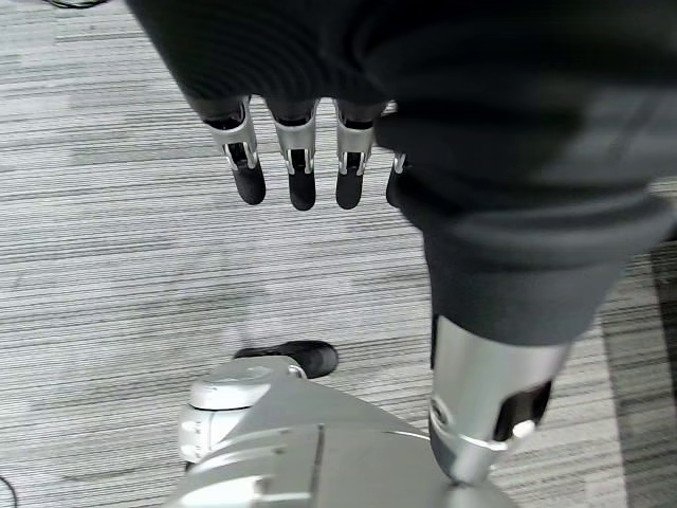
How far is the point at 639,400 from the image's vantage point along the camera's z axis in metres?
0.644

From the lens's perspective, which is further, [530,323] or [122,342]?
[122,342]

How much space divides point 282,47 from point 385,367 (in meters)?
0.579

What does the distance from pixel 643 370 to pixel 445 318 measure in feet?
2.713

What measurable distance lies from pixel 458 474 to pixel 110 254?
647 mm

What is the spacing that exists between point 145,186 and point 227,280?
21.9 cm

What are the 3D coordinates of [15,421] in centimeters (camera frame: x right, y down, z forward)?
(-53.6, 24.3, 52.7)

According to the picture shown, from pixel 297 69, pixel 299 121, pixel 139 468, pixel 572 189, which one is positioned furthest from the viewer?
pixel 139 468

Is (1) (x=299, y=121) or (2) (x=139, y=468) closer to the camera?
(1) (x=299, y=121)

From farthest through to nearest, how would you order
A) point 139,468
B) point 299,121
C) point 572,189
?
1. point 139,468
2. point 299,121
3. point 572,189

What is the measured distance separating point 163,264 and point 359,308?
1.157 ft

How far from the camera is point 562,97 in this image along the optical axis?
0.143 ft

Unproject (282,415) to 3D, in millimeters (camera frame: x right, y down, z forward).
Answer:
(-38, 88, 202)

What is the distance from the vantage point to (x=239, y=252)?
1.939ft

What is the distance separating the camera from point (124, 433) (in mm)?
542

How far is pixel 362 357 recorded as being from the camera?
0.595 metres

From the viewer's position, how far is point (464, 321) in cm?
7.1

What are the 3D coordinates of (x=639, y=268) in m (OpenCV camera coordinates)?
(0.595, -0.008, 0.669)

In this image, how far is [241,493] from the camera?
133 mm

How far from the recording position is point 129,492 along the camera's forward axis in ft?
1.757

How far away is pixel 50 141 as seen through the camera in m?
0.571

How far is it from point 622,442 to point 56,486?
39.57 inches

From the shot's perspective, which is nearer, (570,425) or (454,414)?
(454,414)
